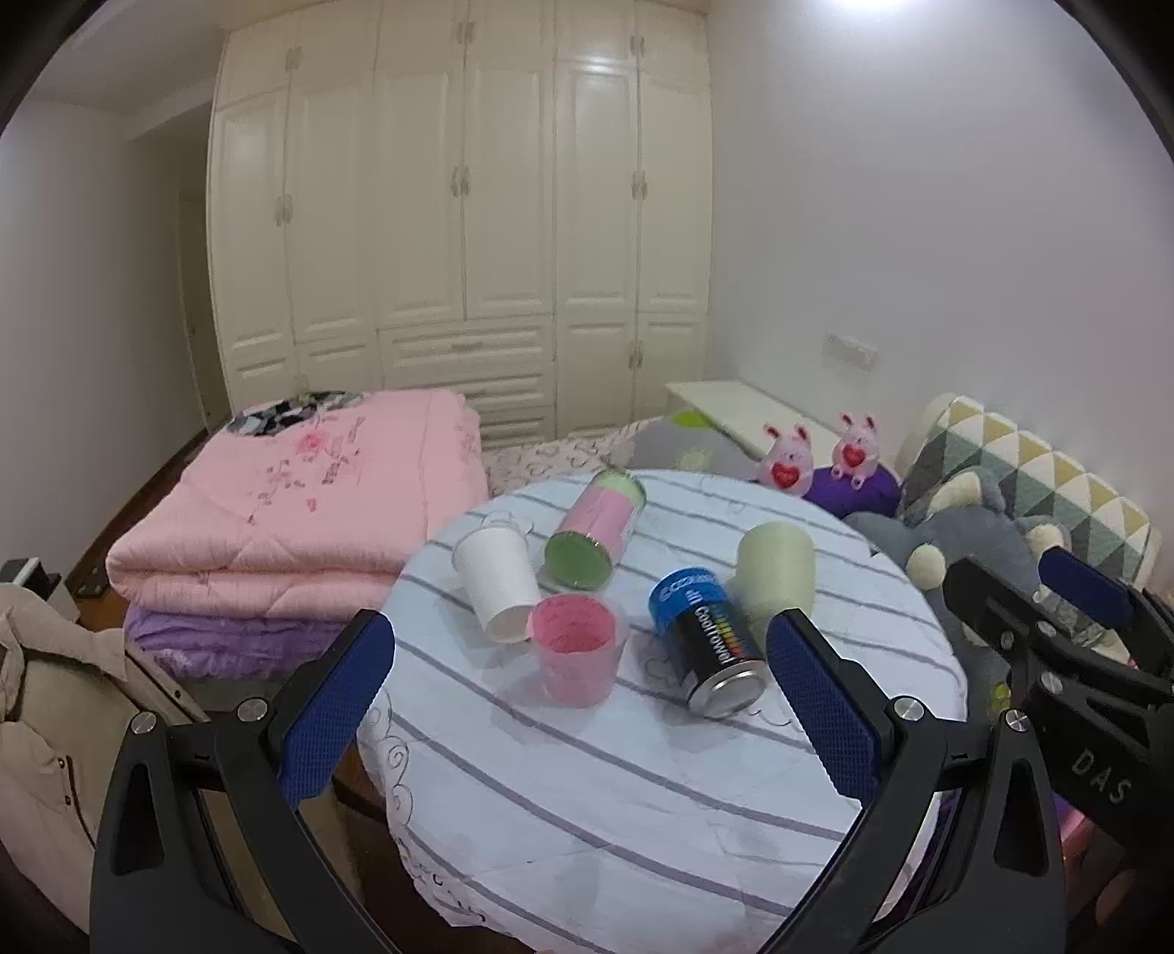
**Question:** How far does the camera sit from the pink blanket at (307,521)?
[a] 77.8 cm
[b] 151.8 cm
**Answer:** a

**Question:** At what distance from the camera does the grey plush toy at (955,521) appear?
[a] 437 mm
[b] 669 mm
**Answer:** b

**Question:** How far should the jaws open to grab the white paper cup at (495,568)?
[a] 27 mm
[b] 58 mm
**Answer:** b

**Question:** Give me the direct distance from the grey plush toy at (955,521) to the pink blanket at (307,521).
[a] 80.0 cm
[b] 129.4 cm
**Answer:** b

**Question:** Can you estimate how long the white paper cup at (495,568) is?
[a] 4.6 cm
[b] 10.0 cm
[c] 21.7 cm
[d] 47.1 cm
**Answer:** b

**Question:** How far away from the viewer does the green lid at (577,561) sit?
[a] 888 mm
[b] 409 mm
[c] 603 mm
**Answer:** b

